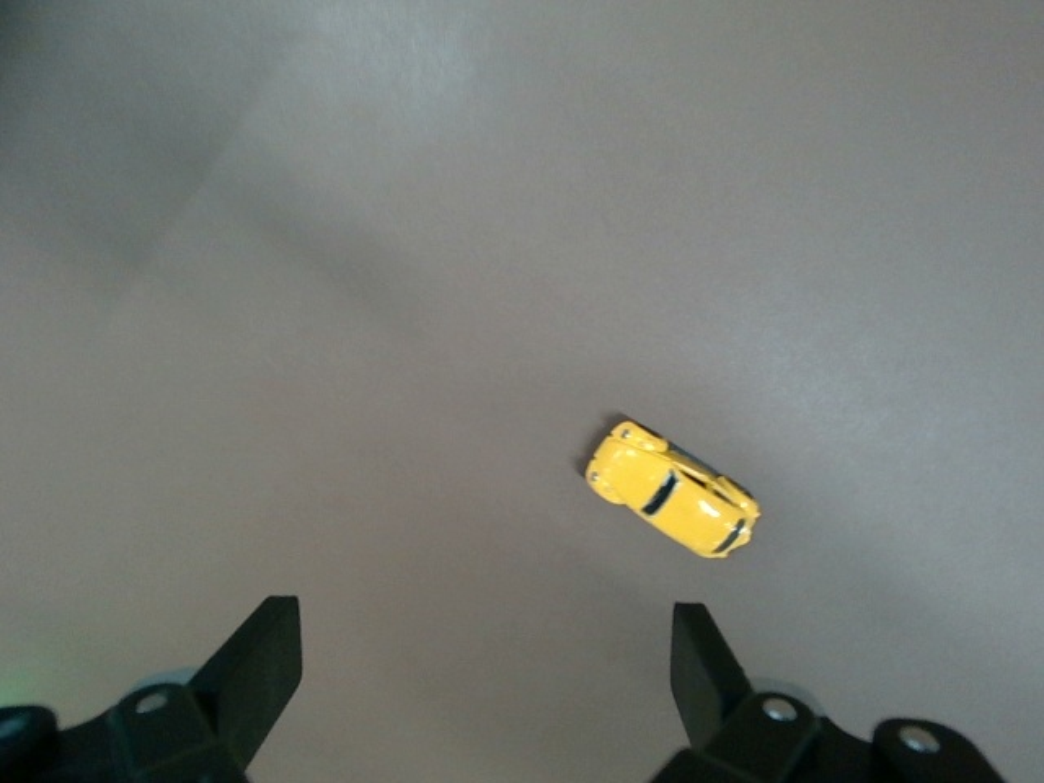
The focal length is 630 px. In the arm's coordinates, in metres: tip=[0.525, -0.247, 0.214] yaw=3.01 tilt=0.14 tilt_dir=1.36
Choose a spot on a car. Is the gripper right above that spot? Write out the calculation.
Car: pixel (640, 472)
Going straight down, the gripper lands at: (513, 417)
Error right in the image ≈ 0.072 m
Error up in the image ≈ -0.026 m
Image right, in the arm's axes = (cos(yaw), sin(yaw)) = (cos(3.01), sin(3.01)) = (-0.991, 0.131)
Image up, in the arm's axes = (-sin(yaw), cos(yaw)) = (-0.131, -0.991)
Move = error right · image right + error up · image up = 0.072 · (-0.991, 0.131) + (-0.026) · (-0.131, -0.991) = (-0.068, 0.035) m
Goal = tip + move = (0.525, -0.247) + (-0.068, 0.035) = (0.457, -0.212) m
Distance to move = √((-0.068)² + 0.035²) = 0.076 m
Lined up (within 0.02 m)? 0.076 ≥ 0.02, so no
